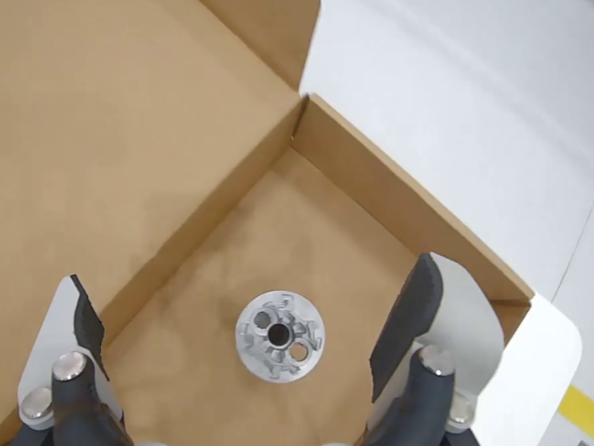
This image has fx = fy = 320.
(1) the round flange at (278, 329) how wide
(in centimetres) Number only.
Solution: 5.6
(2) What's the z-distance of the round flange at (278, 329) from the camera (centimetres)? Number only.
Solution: 19.9
